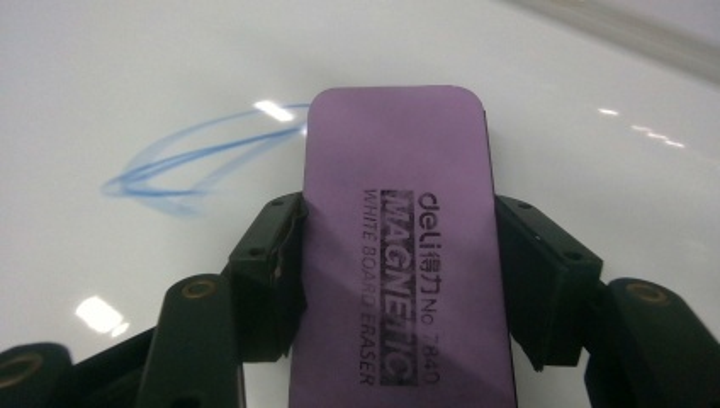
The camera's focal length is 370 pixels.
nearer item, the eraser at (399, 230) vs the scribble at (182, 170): the eraser
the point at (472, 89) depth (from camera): 138 mm
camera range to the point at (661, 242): 118 mm
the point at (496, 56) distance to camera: 142 mm
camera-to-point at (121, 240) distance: 125 mm
